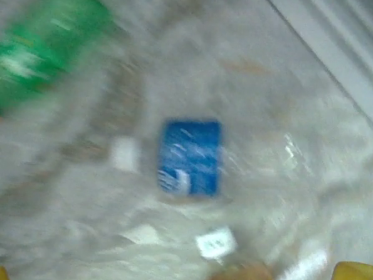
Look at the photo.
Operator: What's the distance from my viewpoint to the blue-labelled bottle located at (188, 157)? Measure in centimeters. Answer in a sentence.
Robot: The camera sees the blue-labelled bottle located at (188, 157) at a depth of 24.6 centimeters.
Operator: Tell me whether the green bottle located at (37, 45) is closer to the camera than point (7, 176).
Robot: yep
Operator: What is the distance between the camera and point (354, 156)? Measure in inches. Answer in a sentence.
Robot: Point (354, 156) has a depth from the camera of 11.7 inches.
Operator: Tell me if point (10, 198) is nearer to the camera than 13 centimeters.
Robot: nope
